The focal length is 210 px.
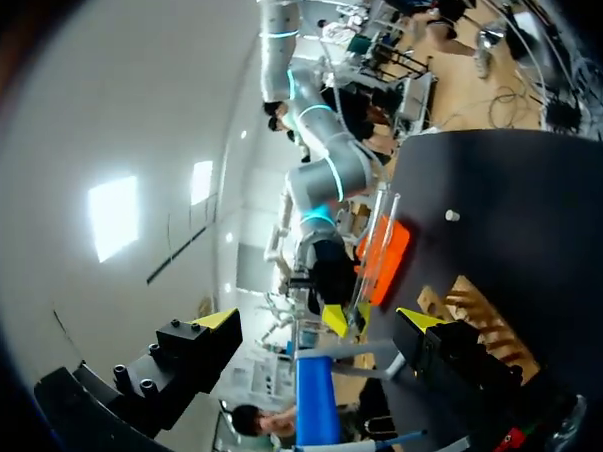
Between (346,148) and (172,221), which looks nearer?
(346,148)

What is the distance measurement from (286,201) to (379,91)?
173.0 cm

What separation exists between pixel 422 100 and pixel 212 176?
3327 millimetres

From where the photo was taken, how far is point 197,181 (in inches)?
110.24

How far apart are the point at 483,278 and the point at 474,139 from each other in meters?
0.29

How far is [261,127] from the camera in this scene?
491.2cm

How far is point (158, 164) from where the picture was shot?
1.86m

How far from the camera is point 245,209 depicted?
220.24 inches

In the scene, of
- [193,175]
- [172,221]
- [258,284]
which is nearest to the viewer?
[172,221]

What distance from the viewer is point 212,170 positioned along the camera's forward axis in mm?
3363

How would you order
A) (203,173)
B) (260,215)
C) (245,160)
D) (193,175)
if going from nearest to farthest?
(193,175) < (203,173) < (245,160) < (260,215)

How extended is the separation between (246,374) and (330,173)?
4.92 meters

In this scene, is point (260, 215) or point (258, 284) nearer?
point (260, 215)

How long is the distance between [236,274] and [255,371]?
3087mm

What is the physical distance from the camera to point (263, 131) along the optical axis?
4.94 metres

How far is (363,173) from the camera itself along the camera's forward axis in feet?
1.34

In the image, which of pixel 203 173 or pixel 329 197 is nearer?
pixel 329 197

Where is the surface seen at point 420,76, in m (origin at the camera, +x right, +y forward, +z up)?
(1.315, 1.698, 1.748)

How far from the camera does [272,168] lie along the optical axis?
522.1 cm

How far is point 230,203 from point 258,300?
134.94 inches

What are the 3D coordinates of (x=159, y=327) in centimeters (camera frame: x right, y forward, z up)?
(-191.9, 211.9, -130.9)

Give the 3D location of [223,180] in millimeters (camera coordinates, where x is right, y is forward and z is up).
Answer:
(-1464, 3734, 855)

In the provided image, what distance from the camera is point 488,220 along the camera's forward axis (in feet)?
0.87
